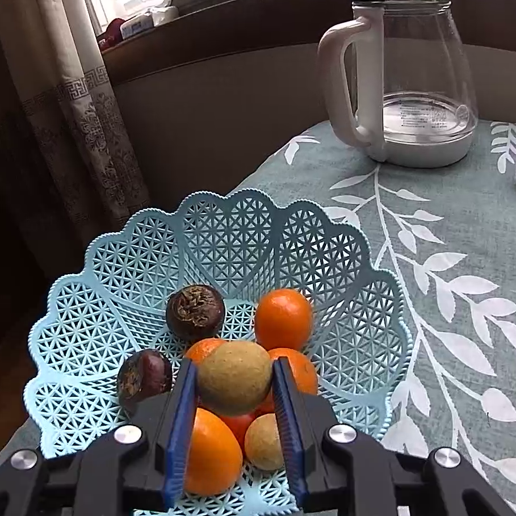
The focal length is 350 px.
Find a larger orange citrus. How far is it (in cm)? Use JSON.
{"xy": [283, 320], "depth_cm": 19.5}
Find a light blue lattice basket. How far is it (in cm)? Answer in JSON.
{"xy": [239, 243], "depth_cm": 25.4}
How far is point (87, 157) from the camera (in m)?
0.844
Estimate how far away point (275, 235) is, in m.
0.243
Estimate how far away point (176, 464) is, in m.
0.077
